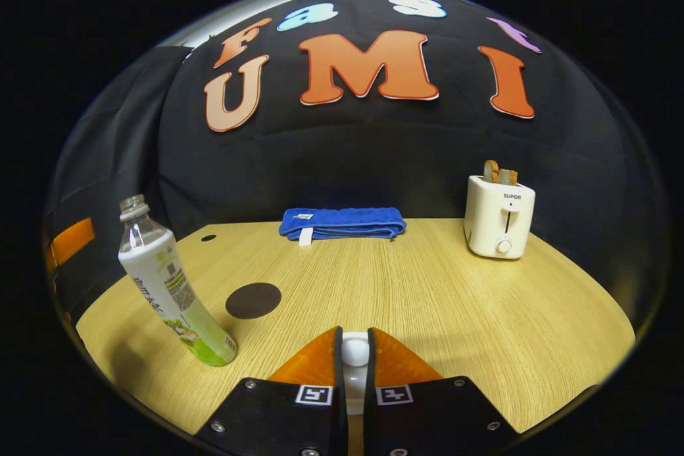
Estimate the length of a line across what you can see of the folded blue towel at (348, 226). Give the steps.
Physical size ≈ 35.0 cm
Edges: (279, 227), (406, 226)
Apparent size = √((406 − 279)² + (227 − 226)²) = 127 px
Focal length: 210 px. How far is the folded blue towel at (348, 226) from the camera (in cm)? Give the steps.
Depth = focal length × physical size / apparent size = 210 × 35.0 / 127 = 57.9 cm
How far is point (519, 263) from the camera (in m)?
0.320
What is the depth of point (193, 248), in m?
0.499
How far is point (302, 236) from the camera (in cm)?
51.9
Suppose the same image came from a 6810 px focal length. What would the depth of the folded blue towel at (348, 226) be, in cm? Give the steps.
Depth = focal length × physical size / apparent size = 6810 × 35.0 / 127 = 1876.8 cm
